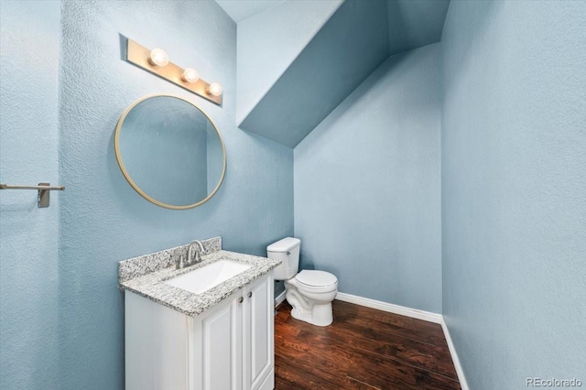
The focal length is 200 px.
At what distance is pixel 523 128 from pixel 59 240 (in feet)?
5.80

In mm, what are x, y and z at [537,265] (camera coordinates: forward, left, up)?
(607, -724, -208)

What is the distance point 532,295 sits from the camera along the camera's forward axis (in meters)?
0.63

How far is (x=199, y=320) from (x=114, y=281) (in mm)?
525

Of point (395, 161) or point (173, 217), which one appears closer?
point (173, 217)

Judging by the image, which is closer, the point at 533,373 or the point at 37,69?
the point at 533,373

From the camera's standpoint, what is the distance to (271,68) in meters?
1.63

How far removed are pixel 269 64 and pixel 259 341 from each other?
196 cm

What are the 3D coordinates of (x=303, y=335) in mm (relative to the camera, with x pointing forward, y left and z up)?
(1804, -93, -1239)

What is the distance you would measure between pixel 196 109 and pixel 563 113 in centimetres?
165

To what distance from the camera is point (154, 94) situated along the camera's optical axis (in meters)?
1.17

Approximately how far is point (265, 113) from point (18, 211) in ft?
5.04

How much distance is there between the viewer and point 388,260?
2.16 m

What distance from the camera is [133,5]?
109 cm

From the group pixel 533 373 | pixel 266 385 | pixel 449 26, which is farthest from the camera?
pixel 449 26

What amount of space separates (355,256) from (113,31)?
2.55 m

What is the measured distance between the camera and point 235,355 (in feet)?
3.37

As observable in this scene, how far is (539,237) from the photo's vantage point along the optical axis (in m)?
0.60

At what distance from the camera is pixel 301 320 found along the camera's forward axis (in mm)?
2004

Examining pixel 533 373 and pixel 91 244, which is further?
pixel 91 244

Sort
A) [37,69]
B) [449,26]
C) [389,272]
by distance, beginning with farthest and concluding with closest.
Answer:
[389,272]
[449,26]
[37,69]

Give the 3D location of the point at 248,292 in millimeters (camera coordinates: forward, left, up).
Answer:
(1115, 242, -532)

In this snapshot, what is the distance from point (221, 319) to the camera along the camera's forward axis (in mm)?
957
